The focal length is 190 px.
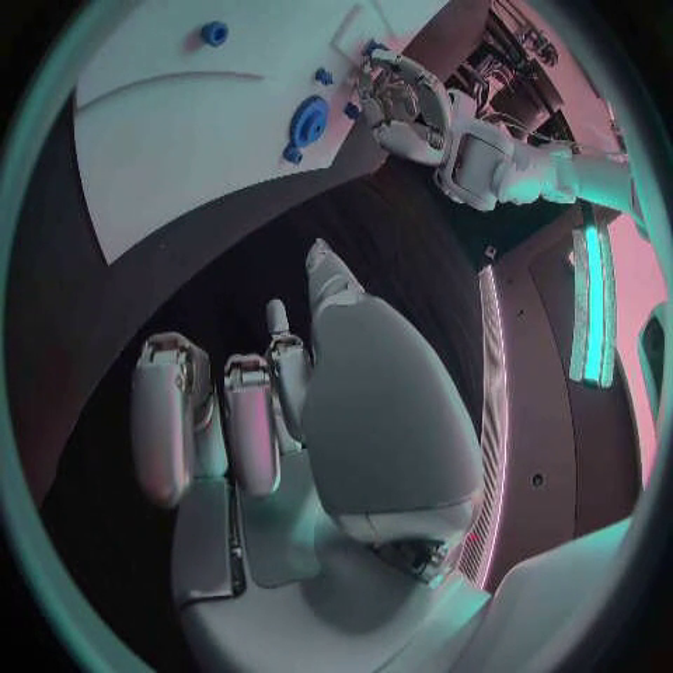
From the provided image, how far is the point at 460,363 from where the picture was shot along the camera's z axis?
118.3cm

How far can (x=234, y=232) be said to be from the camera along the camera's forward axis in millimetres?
271

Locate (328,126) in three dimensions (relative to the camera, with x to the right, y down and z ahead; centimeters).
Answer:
(-0.2, -26.6, 23.2)

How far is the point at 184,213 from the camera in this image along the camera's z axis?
159 mm

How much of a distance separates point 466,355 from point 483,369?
0.335 meters

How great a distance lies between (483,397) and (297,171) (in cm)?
173.8

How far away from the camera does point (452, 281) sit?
150.5 cm

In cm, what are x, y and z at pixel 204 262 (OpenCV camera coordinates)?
(-19.9, -9.3, 25.3)

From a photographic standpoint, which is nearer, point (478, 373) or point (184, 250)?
point (184, 250)

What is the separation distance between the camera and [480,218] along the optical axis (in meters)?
1.790

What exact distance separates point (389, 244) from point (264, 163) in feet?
3.711

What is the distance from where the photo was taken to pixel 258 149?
0.566 ft

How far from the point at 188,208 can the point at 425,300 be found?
130.1 cm

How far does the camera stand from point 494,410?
1.119 meters

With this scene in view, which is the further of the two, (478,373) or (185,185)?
(478,373)

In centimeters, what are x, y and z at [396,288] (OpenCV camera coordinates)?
(38.7, -22.9, 106.6)

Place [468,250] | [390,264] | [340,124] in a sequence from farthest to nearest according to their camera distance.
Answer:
[468,250] → [390,264] → [340,124]

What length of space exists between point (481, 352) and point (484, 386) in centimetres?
27.3

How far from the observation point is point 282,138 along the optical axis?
0.187 metres

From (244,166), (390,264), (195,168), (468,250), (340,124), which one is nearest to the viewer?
(195,168)

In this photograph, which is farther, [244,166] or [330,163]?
[330,163]

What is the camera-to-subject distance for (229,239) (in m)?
0.270

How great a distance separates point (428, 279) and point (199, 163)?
1.458m
